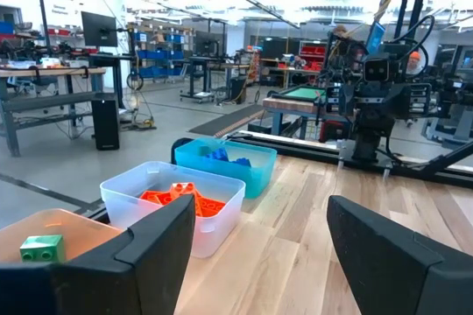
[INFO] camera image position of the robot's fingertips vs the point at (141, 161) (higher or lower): lower
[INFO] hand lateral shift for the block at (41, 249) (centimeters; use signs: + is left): 20
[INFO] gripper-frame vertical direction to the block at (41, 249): down
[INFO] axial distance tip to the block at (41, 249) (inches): 5
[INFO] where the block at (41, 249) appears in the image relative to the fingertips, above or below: below
